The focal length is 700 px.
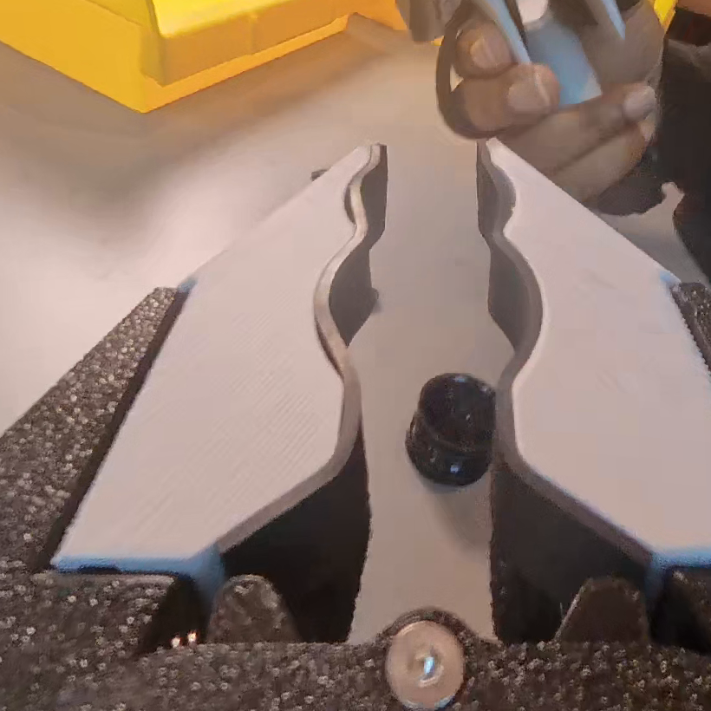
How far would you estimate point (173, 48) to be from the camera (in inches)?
12.13

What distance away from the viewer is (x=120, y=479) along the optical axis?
0.077 metres

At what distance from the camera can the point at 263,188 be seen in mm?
324

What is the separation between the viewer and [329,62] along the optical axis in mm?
424

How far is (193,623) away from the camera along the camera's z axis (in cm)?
7.0

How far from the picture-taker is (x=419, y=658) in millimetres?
58

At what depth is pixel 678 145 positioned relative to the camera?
1.089ft

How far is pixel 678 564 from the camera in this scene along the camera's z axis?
0.065 meters
